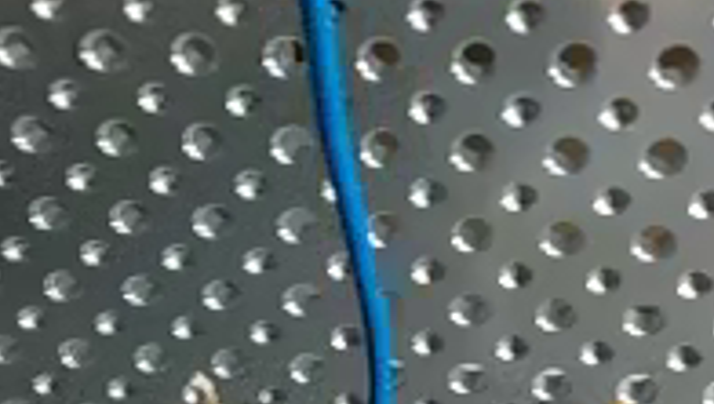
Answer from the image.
The surface at <479, 394> lies at roughly 10.4 inches from the camera.
From the viewpoint of this photo, the surface at <158, 30> is 9.4 inches away.
The surface at <438, 362> appears at a camera distance of 10.4 inches.
The segment joining the surface at <89, 340> and the surface at <158, 30> has a length of 3.4 inches.
Comparing the surface at <89, 340> with the surface at <519, 85>, the object at greater depth is the surface at <89, 340>.
Along the camera's viewing axis, the surface at <486, 343> is 10.2 inches out.
Relative to the camera, the surface at <89, 180> sits at a depth of 10.3 inches.
